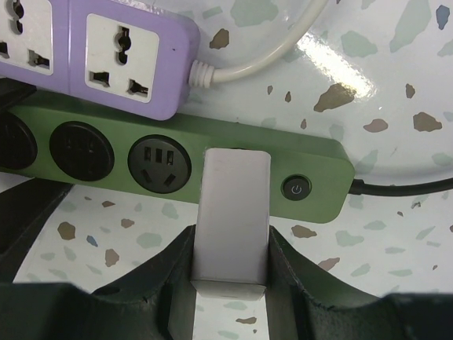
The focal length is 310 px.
To crop the green power strip out of the photo while keeping the white charger block at (231, 245), which edge should you trim from: bottom or top?

top

From the camera's view, does putting your hand on the right side of the white charger block at (231, 245) and pushing move the white charger block at (231, 245) toward the green power strip?

no

Suppose the camera were aimed squarely at the green power strip. Which way, right or left, should it pan to center the white charger block at (231, 245)?

left

